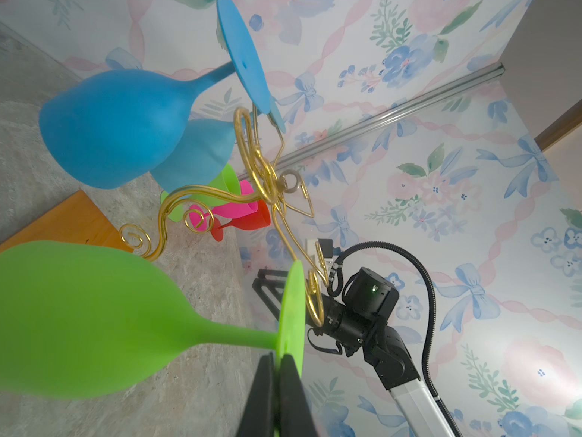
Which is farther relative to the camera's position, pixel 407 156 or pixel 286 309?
pixel 407 156

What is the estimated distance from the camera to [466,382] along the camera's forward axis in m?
0.689

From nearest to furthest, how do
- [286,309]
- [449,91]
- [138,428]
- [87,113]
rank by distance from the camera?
[286,309] → [87,113] → [138,428] → [449,91]

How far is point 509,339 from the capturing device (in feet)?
2.236

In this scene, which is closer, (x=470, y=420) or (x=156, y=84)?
(x=156, y=84)

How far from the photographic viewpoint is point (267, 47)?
0.548 metres

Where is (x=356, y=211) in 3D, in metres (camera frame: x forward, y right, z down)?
(0.867, 0.219, -0.021)

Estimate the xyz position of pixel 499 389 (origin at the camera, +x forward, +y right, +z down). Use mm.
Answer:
(670, 533, 412)

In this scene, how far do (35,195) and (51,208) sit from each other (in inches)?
0.90

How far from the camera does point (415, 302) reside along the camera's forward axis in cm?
75.8

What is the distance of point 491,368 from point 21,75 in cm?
112.8

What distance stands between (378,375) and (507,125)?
797mm

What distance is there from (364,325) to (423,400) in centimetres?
14.6

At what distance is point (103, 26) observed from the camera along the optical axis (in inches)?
16.23

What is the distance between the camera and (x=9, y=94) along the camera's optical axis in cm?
32.7

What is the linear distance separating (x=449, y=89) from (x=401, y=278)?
581 millimetres

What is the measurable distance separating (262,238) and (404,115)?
2.059 feet

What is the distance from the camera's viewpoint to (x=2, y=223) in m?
0.276

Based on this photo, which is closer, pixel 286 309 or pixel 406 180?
pixel 286 309

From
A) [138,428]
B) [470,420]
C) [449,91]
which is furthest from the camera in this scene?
[449,91]

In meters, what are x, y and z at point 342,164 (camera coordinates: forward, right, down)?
(0.916, 0.180, -0.180)

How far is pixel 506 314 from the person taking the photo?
69.2cm

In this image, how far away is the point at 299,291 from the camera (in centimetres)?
12.8
